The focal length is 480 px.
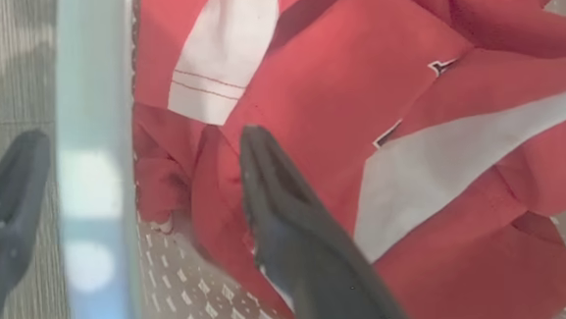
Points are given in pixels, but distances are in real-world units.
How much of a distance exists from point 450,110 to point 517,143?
0.076 feet

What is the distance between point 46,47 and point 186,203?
0.100 m

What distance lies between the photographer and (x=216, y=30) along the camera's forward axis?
0.617 feet

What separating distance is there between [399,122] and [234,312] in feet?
0.327

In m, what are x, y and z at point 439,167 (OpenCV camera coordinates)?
(0.058, 0.002, 0.206)

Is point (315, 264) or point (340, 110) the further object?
point (340, 110)

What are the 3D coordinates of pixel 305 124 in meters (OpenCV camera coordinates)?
(0.008, -0.014, 0.195)

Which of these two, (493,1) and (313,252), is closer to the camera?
(313,252)

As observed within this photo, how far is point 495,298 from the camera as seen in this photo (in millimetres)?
241

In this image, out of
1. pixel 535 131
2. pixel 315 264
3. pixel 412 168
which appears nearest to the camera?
pixel 315 264

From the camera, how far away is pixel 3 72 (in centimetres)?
20.3

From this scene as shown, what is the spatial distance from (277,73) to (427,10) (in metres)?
0.063

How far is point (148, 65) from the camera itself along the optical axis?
0.614ft

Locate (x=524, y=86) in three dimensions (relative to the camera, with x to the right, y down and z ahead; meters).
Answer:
(0.080, -0.026, 0.183)

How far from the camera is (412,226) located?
0.217m

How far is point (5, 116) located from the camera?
20.8 cm

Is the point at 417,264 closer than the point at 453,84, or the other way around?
the point at 453,84

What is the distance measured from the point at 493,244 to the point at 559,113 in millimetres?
82

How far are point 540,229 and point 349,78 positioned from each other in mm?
127

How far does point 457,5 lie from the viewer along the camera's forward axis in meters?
0.205

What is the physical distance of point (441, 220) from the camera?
223mm

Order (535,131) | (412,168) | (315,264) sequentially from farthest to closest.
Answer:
(412,168) → (535,131) → (315,264)

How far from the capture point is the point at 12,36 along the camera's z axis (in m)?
0.201
